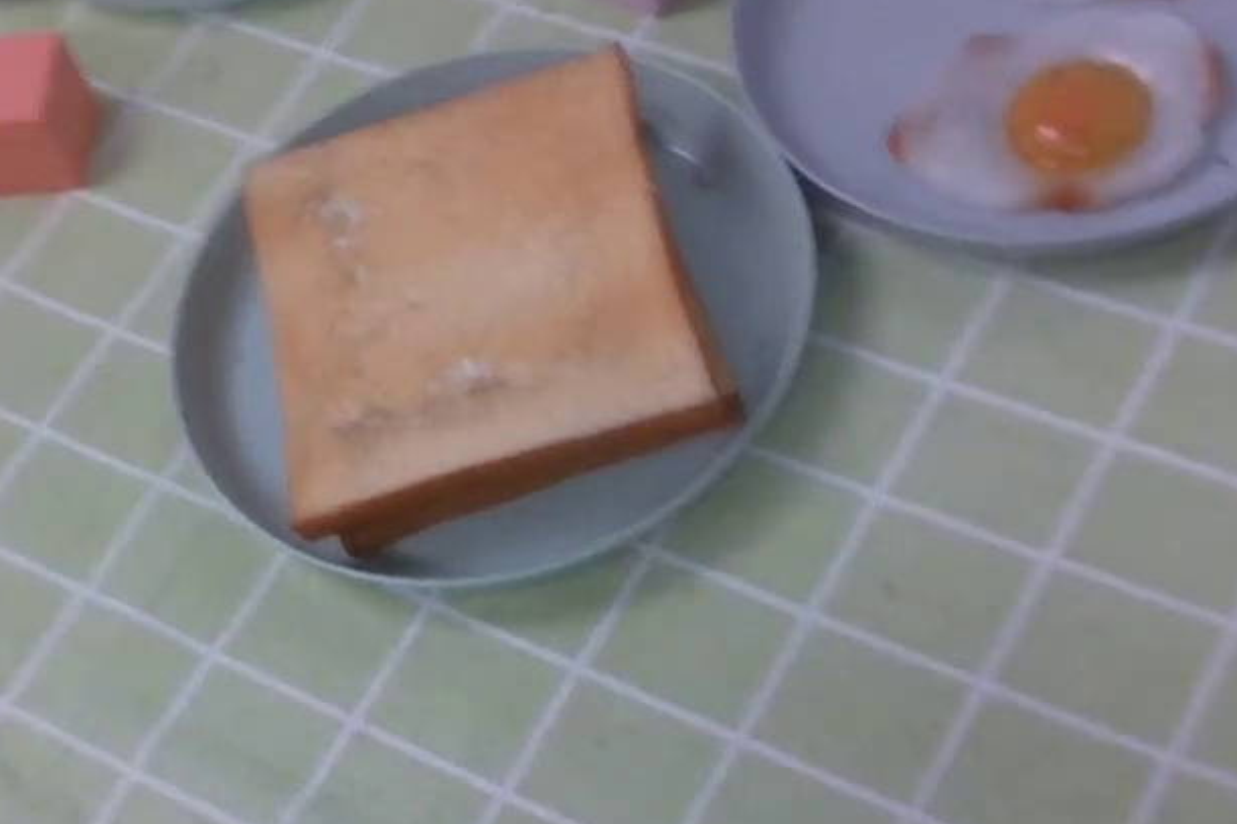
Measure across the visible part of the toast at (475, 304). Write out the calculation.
True span ≈ 11.4 cm
Edge pixels: (279, 369), (673, 240)
Span in pixels = sqrt((673 - 279)^2 + (369 - 240)^2) = 415 px
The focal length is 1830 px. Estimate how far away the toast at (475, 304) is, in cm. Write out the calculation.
Distance = focal length * true span / span in pixels = 1830 * 11.4 / 415 = 50.3 cm
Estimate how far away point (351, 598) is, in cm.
52.3
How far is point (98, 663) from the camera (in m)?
0.532
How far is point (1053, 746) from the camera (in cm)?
45.7
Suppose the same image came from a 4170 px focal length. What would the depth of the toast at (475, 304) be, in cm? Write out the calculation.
Distance = focal length * true span / span in pixels = 4170 * 11.4 / 415 = 114.5 cm
